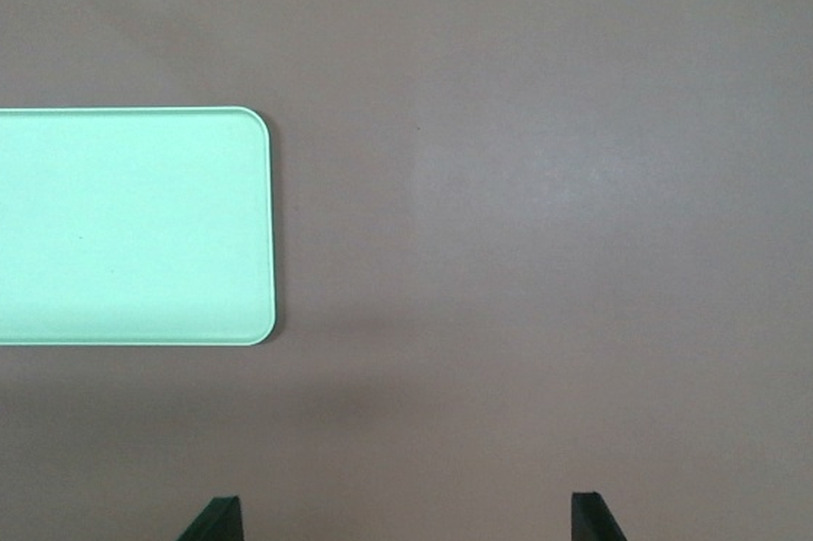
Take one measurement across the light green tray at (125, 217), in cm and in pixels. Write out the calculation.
Real span ≈ 26.6 cm
Edge pixels: (126, 109), (126, 343)
Span in pixels = 343 − 109 = 234 px
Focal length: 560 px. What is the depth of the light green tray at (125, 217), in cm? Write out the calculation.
Depth = focal length × real span / span in pixels = 560 × 26.6 / 234 = 63.7 cm
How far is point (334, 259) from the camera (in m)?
0.636
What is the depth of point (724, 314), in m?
0.632
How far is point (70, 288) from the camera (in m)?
0.642
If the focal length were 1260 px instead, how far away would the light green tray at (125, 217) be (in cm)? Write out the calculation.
Depth = focal length × real span / span in pixels = 1260 × 26.6 / 234 = 143.2 cm
